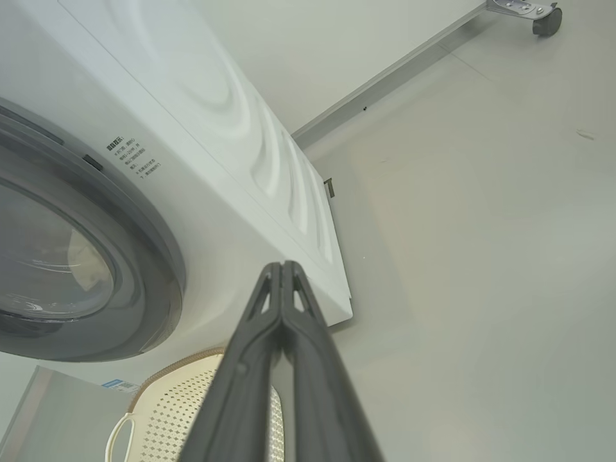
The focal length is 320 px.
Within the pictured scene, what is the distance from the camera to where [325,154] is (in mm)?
978

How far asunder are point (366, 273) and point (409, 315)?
0.12 metres

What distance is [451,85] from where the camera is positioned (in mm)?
843

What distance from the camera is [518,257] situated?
502 mm

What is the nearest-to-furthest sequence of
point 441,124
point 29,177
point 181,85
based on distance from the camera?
point 29,177
point 181,85
point 441,124

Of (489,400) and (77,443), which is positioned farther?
(77,443)

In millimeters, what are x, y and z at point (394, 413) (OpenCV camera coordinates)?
(124, 263, 464)

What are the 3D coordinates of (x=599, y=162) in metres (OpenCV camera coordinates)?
(0.464, -0.110, 0.521)

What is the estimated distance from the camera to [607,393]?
1.180 feet

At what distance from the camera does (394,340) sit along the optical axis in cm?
52.8

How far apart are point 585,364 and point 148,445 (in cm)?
68.3

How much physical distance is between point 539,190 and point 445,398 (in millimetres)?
373

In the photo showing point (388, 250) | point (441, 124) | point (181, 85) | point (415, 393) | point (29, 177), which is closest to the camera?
point (29, 177)

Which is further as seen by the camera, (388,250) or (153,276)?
(388,250)

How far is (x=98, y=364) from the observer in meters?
0.59

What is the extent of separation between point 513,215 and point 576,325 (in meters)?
0.20

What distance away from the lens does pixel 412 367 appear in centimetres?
48.8

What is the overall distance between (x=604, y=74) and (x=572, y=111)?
0.10 meters

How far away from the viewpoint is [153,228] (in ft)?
1.05

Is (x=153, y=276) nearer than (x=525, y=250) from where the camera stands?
Yes

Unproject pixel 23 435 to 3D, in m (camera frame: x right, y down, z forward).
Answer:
(-1.004, 0.728, 1.000)

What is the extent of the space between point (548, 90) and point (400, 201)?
1.200 feet

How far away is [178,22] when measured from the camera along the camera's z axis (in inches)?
17.26
